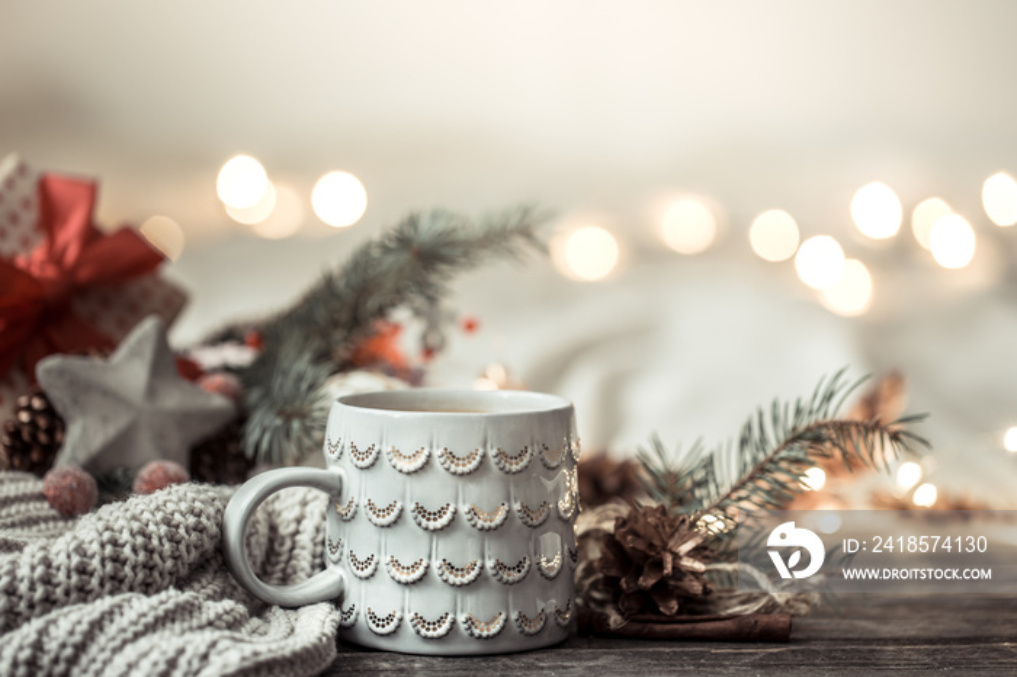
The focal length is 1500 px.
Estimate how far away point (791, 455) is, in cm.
56.9
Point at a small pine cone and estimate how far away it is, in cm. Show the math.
Position in the image: (654, 561)
Edge pixels: (625, 516), (683, 609)
Apparent size = sqrt((683 - 625)^2 + (609 - 516)^2) = 110 px
Physical size ≈ 4.0 cm
Distance = focal length * physical size / apparent size = 1500 * 4.0 / 110 = 54.5 cm
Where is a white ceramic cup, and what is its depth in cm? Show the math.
Position in the image: (439, 520)
Edge pixels: (224, 538), (576, 509)
Apparent size = sqrt((576 - 224)^2 + (538 - 509)^2) = 353 px
Physical size ≈ 12.1 cm
Distance = focal length * physical size / apparent size = 1500 * 12.1 / 353 = 51.4 cm
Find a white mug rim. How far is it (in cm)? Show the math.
Position in the image: (454, 400)
Edge pixels: (334, 403), (570, 403)
Apparent size = 570 - 334 = 236 px
Physical size ≈ 8.9 cm
Distance = focal length * physical size / apparent size = 1500 * 8.9 / 236 = 56.6 cm
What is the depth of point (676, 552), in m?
0.541
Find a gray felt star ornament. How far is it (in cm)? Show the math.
Position in the image: (130, 404)
Edge pixels: (50, 398), (234, 411)
Apparent size = sqrt((234 - 50)^2 + (411 - 398)^2) = 184 px
Physical size ≈ 7.7 cm
Distance = focal length * physical size / apparent size = 1500 * 7.7 / 184 = 62.8 cm
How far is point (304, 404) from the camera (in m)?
0.637
